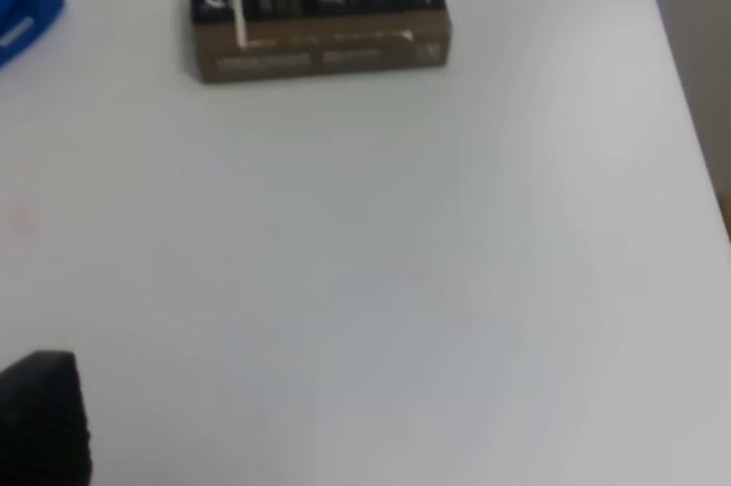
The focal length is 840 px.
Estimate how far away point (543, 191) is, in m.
0.480
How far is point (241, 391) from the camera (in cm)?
41.0
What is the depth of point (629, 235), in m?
0.469
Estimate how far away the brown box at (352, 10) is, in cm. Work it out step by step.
Real span ≈ 14.2 cm
Opposite edges: (193, 23), (444, 4)
Span in the image = √((444 - 193)² + (23 - 4)²) = 252 px
Distance = focal length × real span / span in the image = 840 × 14.2 / 252 = 47.3 cm
